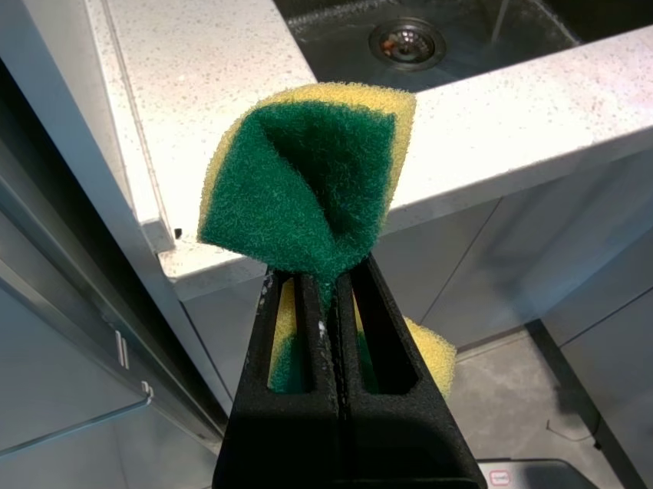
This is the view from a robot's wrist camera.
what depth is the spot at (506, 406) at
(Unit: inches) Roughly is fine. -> approx. 42 in
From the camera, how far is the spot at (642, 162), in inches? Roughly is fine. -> approx. 22 in
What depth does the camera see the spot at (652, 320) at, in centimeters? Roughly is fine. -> approx. 89 cm
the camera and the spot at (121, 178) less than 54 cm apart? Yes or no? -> yes
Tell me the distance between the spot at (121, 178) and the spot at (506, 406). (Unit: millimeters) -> approx. 1009 mm
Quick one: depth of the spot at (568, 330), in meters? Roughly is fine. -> approx. 1.09 m
